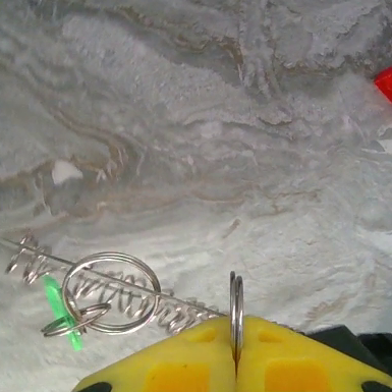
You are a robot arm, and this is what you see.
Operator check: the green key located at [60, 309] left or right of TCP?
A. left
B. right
A
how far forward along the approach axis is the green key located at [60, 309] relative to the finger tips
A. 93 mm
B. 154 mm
B
